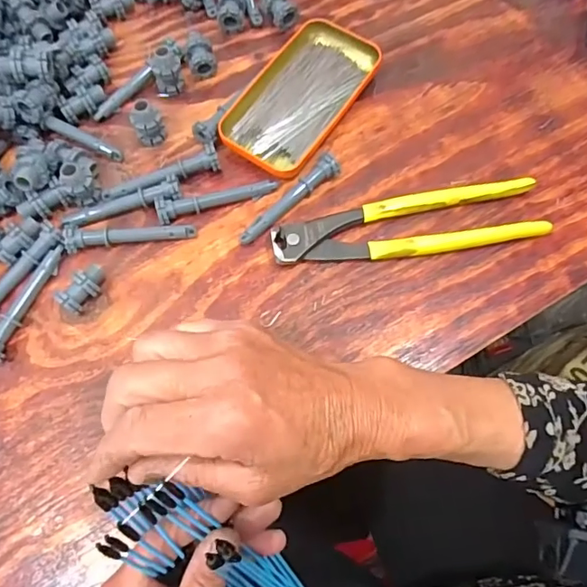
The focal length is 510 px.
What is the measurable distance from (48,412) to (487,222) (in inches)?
13.81

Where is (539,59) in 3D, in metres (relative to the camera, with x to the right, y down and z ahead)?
(0.216, -0.206, 0.452)

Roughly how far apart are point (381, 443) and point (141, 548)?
13.9cm

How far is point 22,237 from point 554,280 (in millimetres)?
396

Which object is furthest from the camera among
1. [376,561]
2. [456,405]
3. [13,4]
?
[376,561]

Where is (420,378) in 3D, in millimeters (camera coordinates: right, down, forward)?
(68, 46, 275)

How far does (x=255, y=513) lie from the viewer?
30.3cm

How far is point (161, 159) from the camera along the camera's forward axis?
0.425 meters

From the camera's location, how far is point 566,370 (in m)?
0.778

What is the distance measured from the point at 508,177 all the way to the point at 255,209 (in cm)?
20.4

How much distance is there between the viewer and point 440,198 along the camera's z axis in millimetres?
390

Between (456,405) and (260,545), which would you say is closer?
(456,405)

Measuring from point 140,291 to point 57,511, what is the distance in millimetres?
157

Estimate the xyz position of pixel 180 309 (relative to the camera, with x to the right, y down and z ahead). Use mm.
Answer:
(-83, 12, 378)

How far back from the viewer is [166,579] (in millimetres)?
287

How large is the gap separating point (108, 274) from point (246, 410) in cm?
21.1

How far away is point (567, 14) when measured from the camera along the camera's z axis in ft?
1.540

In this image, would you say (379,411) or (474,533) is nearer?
(379,411)

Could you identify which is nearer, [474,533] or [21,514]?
[21,514]

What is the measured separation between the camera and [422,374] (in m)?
0.278

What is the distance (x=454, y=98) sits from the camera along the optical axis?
436 mm

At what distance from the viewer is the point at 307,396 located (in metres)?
0.249

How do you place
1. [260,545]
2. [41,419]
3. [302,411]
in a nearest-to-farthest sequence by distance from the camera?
[302,411] → [260,545] → [41,419]
